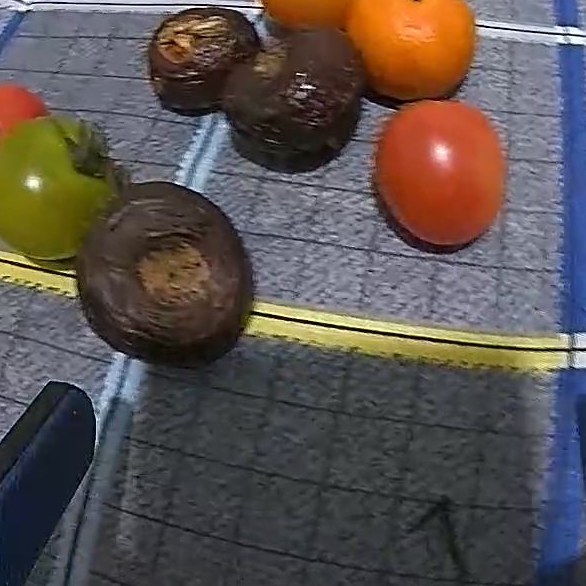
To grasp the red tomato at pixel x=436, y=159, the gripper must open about 3.0 cm.
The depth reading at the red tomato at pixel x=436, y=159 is 13.7 cm.
